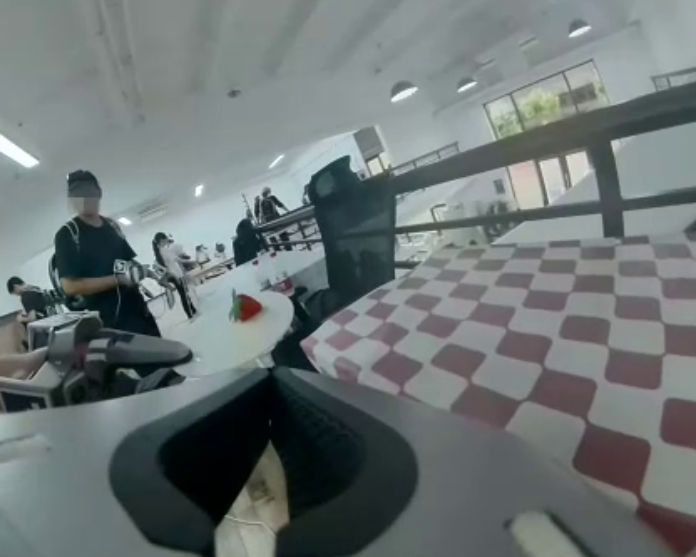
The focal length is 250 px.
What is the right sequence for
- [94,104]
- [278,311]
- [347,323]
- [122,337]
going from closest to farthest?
[122,337] < [278,311] < [347,323] < [94,104]

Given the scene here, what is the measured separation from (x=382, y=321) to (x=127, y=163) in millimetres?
5109

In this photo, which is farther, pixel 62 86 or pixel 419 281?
pixel 62 86

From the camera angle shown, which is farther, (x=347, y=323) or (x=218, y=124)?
(x=218, y=124)

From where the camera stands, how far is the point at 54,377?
0.14 m

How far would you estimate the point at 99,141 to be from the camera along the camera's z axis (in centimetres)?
253.5

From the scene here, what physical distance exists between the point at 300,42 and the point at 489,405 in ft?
16.54

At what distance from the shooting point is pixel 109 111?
2135 millimetres

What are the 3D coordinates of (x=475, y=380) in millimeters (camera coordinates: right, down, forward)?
(215, 167, 411)

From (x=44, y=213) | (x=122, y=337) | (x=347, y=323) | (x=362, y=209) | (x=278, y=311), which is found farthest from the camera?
(x=44, y=213)

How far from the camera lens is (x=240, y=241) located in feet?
9.00

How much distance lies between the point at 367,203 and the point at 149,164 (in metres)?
4.67

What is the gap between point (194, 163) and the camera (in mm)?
3933

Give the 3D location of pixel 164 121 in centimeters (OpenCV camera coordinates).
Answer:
(-301.0, -271.3, 306.5)

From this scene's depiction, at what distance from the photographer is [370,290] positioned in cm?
117.8

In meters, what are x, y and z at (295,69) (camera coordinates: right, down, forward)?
(-0.778, -3.942, 3.802)

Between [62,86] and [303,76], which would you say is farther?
[303,76]

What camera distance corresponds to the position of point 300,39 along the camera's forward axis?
3099 millimetres

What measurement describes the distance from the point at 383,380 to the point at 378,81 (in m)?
6.30

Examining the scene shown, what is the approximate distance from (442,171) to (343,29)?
4.45m

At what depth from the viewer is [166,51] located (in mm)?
1933

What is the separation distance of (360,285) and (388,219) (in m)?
0.35

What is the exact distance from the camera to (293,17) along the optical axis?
2.58 meters
